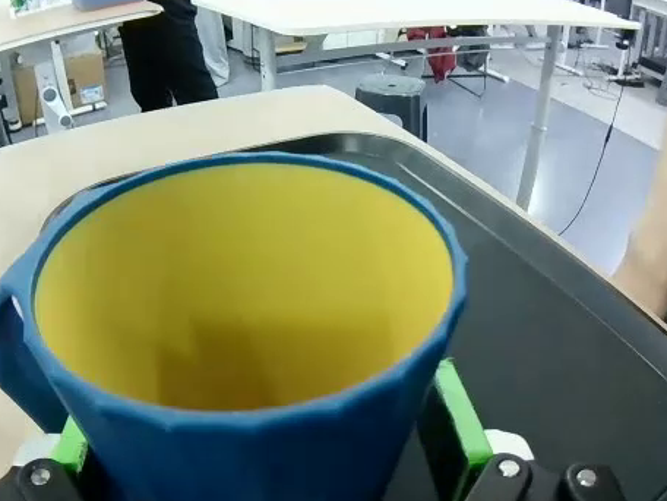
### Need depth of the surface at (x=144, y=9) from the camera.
Looks like 112.3 centimetres.

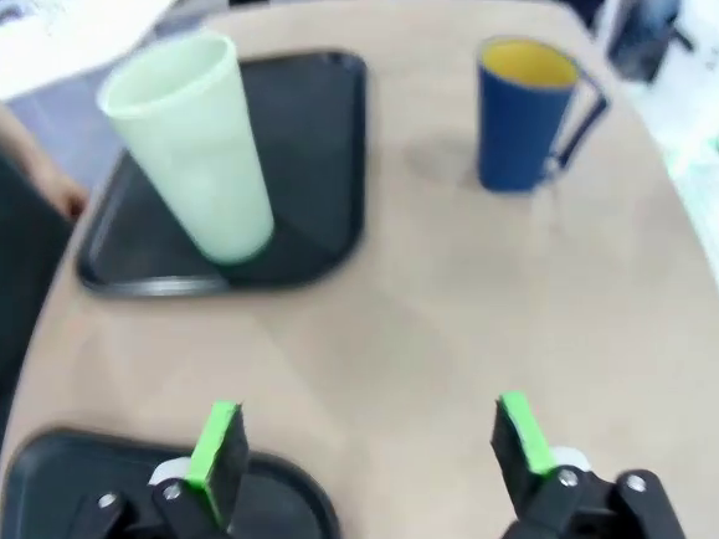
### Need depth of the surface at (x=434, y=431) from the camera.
Looks like 26.5 centimetres.

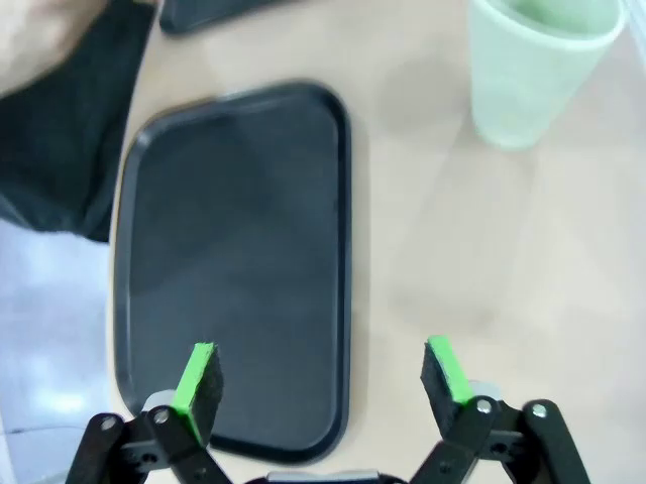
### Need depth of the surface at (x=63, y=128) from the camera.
Looks like 34.0 centimetres.

